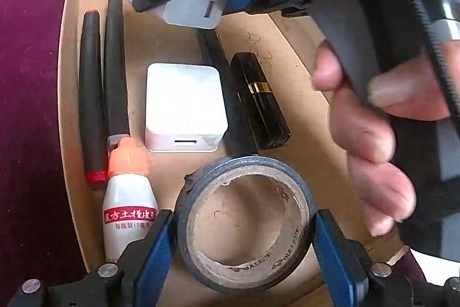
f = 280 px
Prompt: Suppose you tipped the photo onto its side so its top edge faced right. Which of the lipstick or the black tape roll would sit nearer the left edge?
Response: The black tape roll.

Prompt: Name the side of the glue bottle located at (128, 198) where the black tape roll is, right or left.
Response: Right.

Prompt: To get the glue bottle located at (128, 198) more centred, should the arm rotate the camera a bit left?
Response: Yes.

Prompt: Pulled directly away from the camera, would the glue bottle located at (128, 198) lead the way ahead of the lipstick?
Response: No.

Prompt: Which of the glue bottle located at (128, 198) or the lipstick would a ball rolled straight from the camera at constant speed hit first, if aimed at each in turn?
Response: The glue bottle.

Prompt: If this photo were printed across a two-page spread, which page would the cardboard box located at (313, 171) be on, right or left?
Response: Right.

